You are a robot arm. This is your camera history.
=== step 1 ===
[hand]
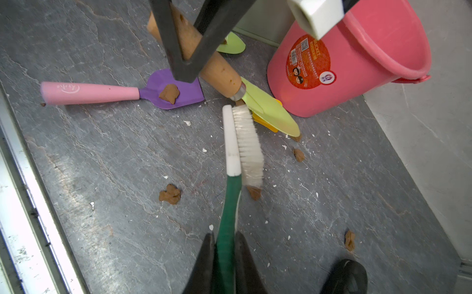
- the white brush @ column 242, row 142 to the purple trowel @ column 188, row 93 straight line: 196 mm
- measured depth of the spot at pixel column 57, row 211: 195 mm
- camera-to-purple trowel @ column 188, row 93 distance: 287 mm
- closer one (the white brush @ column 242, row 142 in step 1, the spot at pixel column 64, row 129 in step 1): the white brush @ column 242, row 142 in step 1
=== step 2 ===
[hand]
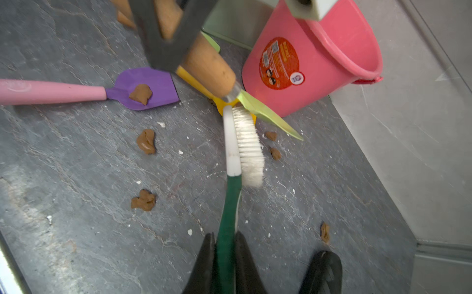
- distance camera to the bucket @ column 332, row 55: 221 mm
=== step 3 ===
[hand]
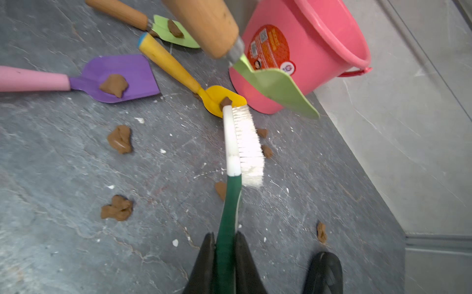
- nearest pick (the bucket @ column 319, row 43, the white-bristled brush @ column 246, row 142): the white-bristled brush
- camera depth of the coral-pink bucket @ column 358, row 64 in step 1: 228 mm
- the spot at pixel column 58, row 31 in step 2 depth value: 240 mm
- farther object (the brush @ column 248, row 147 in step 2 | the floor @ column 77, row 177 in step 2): the floor
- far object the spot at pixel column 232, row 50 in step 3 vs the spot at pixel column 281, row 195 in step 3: the spot at pixel column 281, row 195 in step 3
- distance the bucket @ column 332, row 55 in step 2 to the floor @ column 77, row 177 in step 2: 357 mm
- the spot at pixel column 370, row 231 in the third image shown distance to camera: 432 mm
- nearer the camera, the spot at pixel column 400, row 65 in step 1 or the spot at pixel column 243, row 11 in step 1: the spot at pixel column 243, row 11 in step 1
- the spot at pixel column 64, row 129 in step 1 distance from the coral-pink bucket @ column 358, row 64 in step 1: 405 mm
